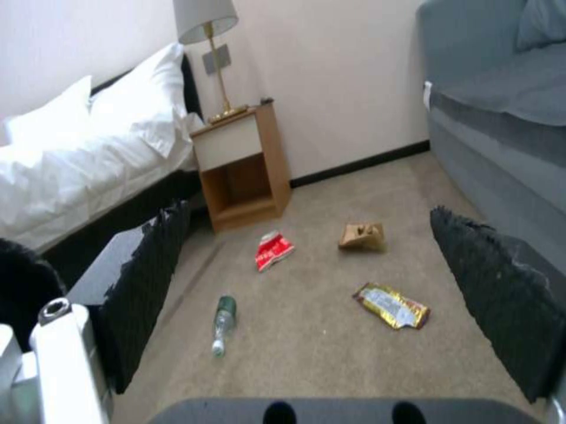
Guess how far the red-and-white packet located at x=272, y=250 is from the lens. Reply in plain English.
Looking through the camera, the red-and-white packet located at x=272, y=250 is about 115.3 cm away.
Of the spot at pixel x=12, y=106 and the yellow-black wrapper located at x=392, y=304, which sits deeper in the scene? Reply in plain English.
Depth comparison of the spot at pixel x=12, y=106 and the yellow-black wrapper located at x=392, y=304: the farther is the spot at pixel x=12, y=106.
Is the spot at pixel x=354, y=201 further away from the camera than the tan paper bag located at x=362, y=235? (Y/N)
Y.
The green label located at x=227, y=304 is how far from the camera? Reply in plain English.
Measured from the camera, the green label located at x=227, y=304 is 86.8 cm away.
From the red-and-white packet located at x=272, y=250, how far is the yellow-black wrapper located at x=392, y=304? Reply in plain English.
A straight line from the red-and-white packet located at x=272, y=250 to the yellow-black wrapper located at x=392, y=304 would be 55.3 cm long.
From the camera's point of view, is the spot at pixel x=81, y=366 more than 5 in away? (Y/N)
N.
